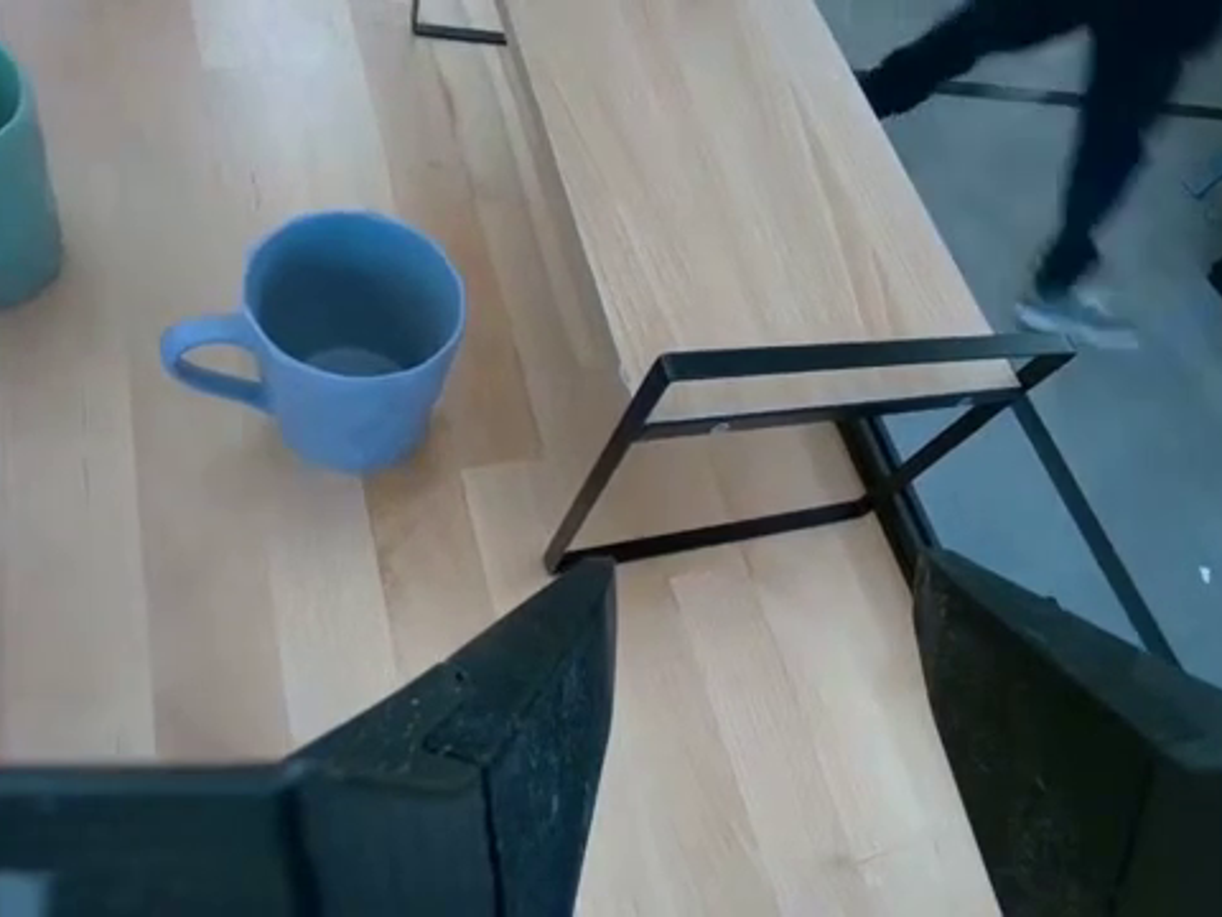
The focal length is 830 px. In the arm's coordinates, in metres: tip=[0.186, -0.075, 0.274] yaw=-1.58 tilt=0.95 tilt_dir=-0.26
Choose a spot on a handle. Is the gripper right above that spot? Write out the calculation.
Handle: at (217, 329)
Spot straight below the gripper: (479, 850)
Gap right in the picture: about -0.135 m
Gap up in the picture: about 0.170 m
Picture right, in the arm's axes = (cos(yaw), sin(yaw)) = (cos(-1.58), sin(-1.58)) = (-0.009, -1.000)
Picture up, in the arm's axes = (-sin(yaw), cos(yaw)) = (1.000, -0.009)
Move = gap right * picture right + gap up * picture up = -0.135 * (-0.009, -1.000) + 0.170 * (1.000, -0.009) = (0.171, 0.133) m
New position = tip + move = (0.186, -0.075) + (0.171, 0.133) = (0.357, 0.058) m
Length of the move = sqrt(0.171^2 + 0.133^2) = 0.217 m
Lined up (within 0.02 m)? 0.217 >= 0.02, so no
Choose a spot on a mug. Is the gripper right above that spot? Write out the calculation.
Mug: at (347, 327)
Spot straight below the gripper: (479, 850)
Gap right in the picture: about -0.098 m
Gap up in the picture: about 0.225 m
Picture right, in the arm's axes = (cos(yaw), sin(yaw)) = (cos(-1.58), sin(-1.58)) = (-0.009, -1.000)
Picture up, in the arm's axes = (-sin(yaw), cos(yaw)) = (1.000, -0.009)
Move = gap right * picture right + gap up * picture up = -0.098 * (-0.009, -1.000) + 0.225 * (1.000, -0.009) = (0.226, 0.096) m
New position = tip + move = (0.186, -0.075) + (0.226, 0.096) = (0.412, 0.021) m
Length of the move = sqrt(0.226^2 + 0.096^2) = 0.246 m
Lined up (within 0.02 m)? 0.246 >= 0.02, so no
